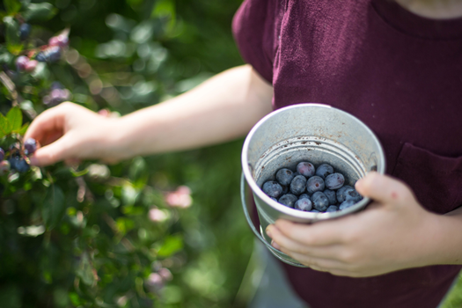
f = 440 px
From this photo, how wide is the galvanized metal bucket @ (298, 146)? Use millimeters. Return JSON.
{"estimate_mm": 108}
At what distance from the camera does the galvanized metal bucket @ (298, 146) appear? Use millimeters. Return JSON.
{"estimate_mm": 413}
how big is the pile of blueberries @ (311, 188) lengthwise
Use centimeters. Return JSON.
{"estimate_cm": 8.9}
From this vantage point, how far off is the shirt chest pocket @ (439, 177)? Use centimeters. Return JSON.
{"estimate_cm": 40.1}
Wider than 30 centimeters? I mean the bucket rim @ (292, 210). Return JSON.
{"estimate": false}
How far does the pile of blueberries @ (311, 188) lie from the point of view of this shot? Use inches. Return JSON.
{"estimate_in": 15.5}
